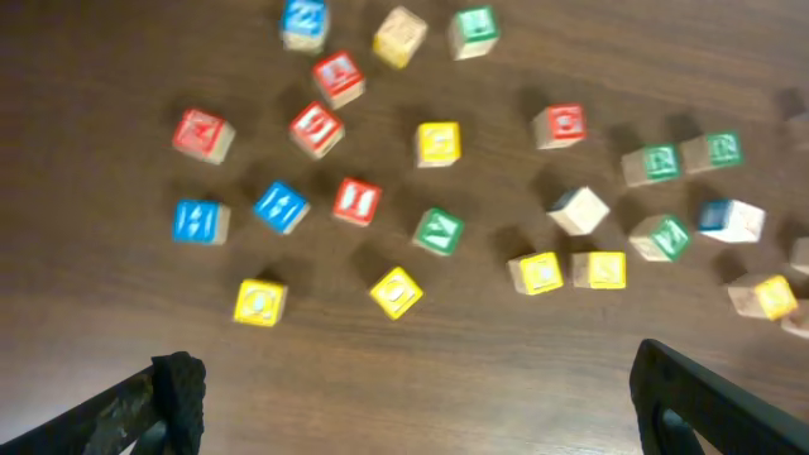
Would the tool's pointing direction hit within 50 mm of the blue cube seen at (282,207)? No
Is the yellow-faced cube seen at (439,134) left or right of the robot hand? Going by the photo, right.
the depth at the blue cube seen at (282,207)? Maybe 320 mm.
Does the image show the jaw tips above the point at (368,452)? Yes.
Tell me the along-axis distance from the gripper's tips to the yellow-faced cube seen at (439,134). Around 271 mm forward.
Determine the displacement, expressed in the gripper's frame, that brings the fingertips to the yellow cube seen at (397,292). You'd move 5 mm left, 116 mm down and 199 mm forward.
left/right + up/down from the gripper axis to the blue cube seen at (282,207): To center the blue cube seen at (282,207) on the tool axis, the gripper moves 95 mm left and 54 mm down.
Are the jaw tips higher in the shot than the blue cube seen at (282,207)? No.
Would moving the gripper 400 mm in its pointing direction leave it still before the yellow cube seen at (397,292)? No
